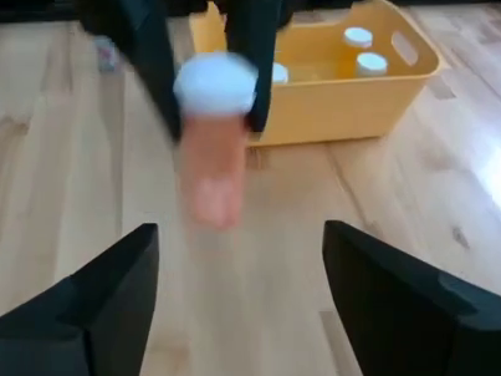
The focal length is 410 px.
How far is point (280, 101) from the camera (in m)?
0.31
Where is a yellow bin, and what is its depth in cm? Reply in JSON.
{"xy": [331, 103], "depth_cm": 32.4}
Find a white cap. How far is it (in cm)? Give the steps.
Pixel: (218, 76)
Opposite edges: (174, 84), (256, 84)
Span in the image = 256 − 174 = 82 px
Real span ≈ 2.5 cm
Distance from the camera = focal length × real span / span in the image = 410 × 2.5 / 82 = 12.5 cm
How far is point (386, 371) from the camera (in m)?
0.08
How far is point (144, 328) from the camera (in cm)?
9.0
